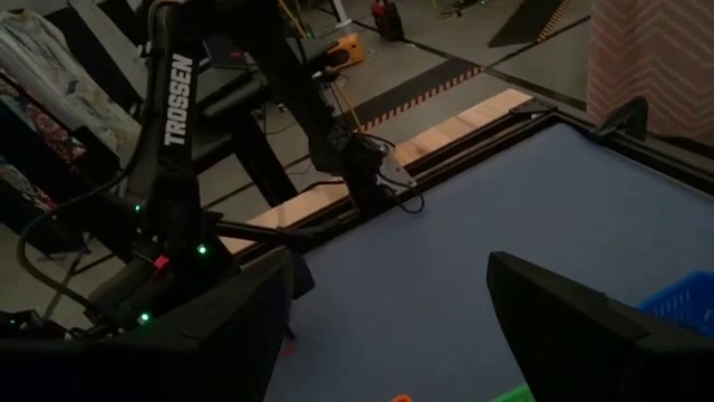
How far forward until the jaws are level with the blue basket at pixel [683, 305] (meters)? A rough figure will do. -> roughly 0.19 m
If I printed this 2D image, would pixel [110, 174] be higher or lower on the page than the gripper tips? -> higher
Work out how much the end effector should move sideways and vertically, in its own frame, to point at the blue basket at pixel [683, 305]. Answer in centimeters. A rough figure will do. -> 29 cm to the right, 15 cm down
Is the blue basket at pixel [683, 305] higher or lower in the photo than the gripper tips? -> lower
